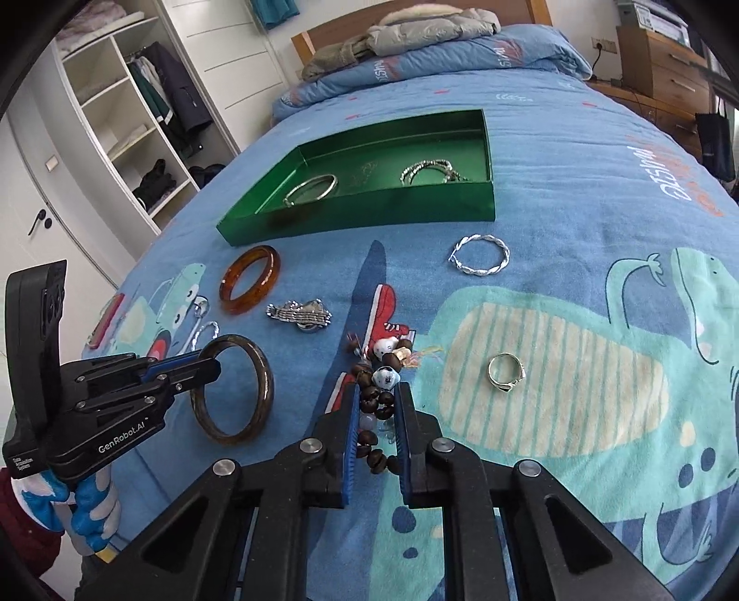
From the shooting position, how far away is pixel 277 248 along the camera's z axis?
0.270 m

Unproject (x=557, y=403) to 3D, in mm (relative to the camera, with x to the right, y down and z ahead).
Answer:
(88, 43, 113)

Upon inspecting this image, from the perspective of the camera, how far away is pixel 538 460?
102 millimetres

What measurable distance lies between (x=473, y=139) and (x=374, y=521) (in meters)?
0.389

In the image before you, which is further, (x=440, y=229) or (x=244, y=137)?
(x=244, y=137)

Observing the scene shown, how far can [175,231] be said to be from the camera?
534 mm

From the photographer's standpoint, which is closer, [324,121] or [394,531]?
[394,531]

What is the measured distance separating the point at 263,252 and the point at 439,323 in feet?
0.644

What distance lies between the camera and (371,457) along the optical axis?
0.345ft

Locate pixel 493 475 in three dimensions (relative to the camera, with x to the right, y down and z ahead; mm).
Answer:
(32, 43, 64)

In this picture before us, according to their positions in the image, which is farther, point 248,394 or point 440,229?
point 440,229

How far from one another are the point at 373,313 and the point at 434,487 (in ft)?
0.423

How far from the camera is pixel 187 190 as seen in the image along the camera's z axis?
1.171 metres

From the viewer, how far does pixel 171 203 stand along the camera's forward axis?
48.75 inches

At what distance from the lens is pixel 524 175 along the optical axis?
22.2cm

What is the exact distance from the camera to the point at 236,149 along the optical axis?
1300 mm

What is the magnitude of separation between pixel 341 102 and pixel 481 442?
116.1 centimetres
